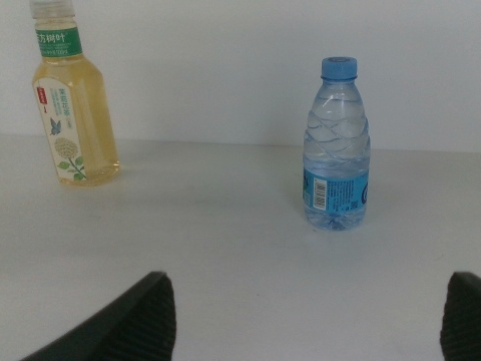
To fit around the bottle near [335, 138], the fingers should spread 0.06 m.
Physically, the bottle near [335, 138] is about 0.16 m in length.
